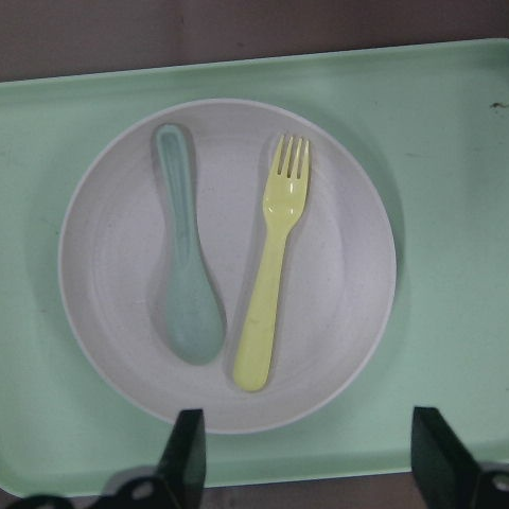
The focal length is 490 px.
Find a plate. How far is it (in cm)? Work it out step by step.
Location: (339, 259)
Opposite edges: (59, 266), (395, 266)
Apparent size = 395 - 59 = 336 px
True size: about 19.6 cm
Distance = focal length * true size / apparent size = 490 * 19.6 / 336 = 28.6 cm
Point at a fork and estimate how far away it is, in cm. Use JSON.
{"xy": [285, 190], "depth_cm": 29.7}
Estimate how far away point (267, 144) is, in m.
0.30
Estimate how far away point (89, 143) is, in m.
0.30
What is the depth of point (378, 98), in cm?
30.1
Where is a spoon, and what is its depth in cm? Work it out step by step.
Location: (194, 320)
Opposite edges: (156, 130), (202, 363)
Apparent size = sqrt((202 - 156)^2 + (363 - 130)^2) = 237 px
True size: about 14.8 cm
Distance = focal length * true size / apparent size = 490 * 14.8 / 237 = 30.6 cm
